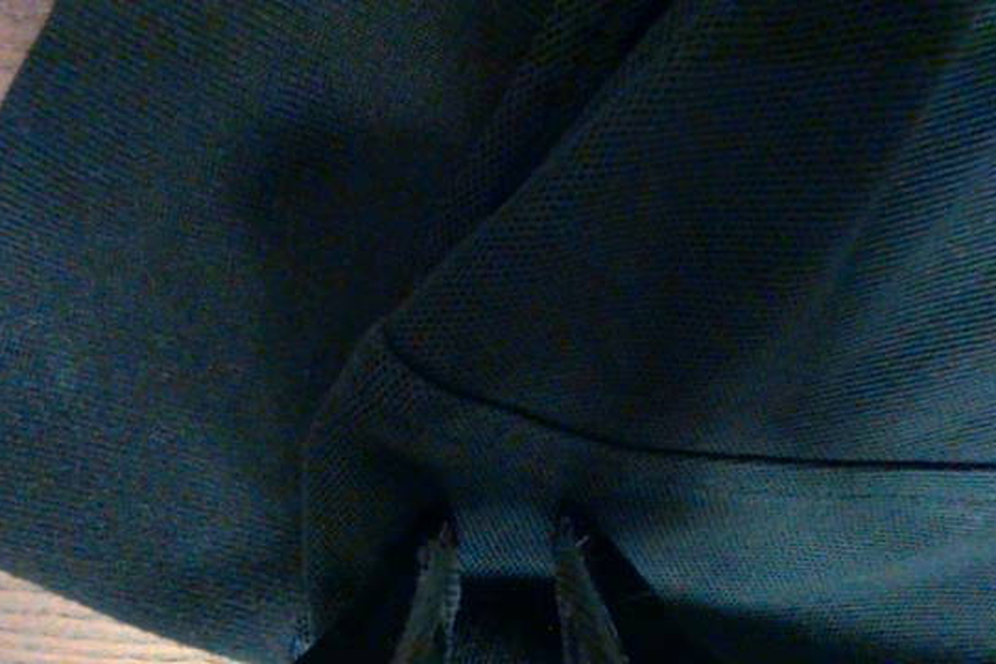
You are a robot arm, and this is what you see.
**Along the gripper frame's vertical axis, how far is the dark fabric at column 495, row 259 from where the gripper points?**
4.4 cm up

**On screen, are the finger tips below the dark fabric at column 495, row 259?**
yes

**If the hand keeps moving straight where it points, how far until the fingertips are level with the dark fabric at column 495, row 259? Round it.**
1 centimeter

